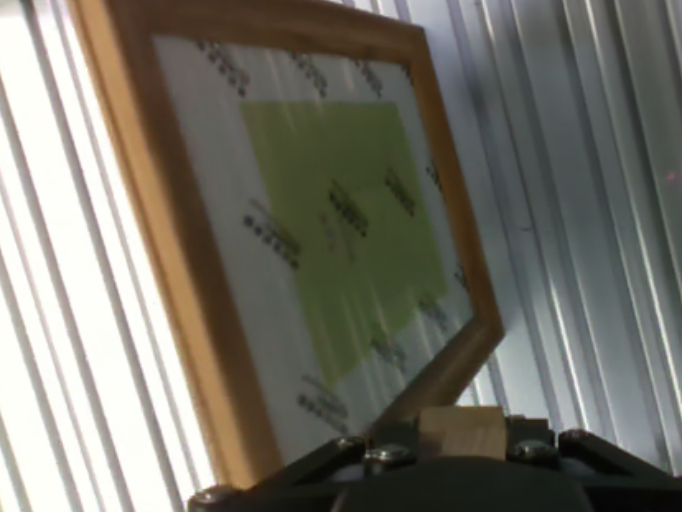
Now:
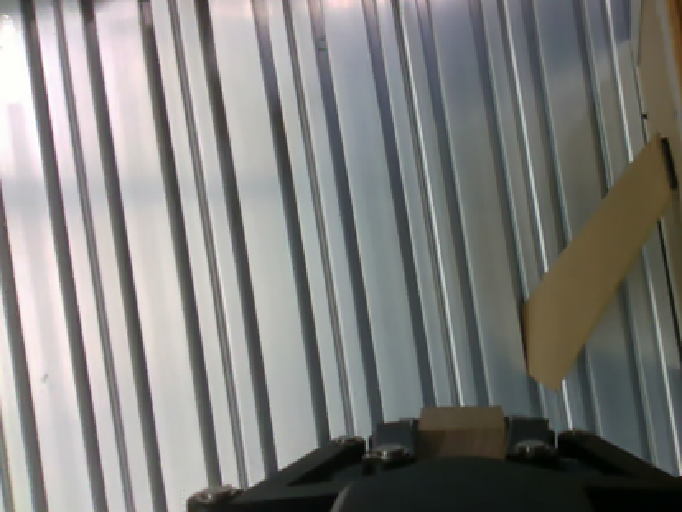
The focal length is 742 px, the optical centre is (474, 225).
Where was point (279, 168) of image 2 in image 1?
[74, 190]
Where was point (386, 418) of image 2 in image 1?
hidden
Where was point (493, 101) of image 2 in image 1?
hidden
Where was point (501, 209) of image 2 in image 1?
hidden
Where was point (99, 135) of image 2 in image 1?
out of view
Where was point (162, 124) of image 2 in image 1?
out of view
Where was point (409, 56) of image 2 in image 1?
hidden
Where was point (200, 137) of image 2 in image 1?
out of view
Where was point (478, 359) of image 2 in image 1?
hidden
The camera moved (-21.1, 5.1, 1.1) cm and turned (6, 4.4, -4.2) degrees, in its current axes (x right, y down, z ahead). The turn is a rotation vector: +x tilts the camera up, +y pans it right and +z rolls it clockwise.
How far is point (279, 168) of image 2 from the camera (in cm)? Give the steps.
Same point in image 1: (74, 190)
Lens distortion: small
Corrected for the turn = (74, 190) rotated by (-6, -4.4, 4.2) degrees = (-1, 235)
Shift in x = -1 − 279 = -280 px
Pixels from centre = -1 − 474 = -475 px
Depth = (focal length × move right − pixels from centre × move ahead) / shift = (742 × (-21.1) − (-475) × 1.1) / (-280) = (-15656.2 − (-522.5)) / (-280) = -15133.7 / (-280) = 54.0 cm
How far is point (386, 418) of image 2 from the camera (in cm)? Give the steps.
Same point in image 1: hidden, so can't triangulate
Depth ≈ 54.8 cm
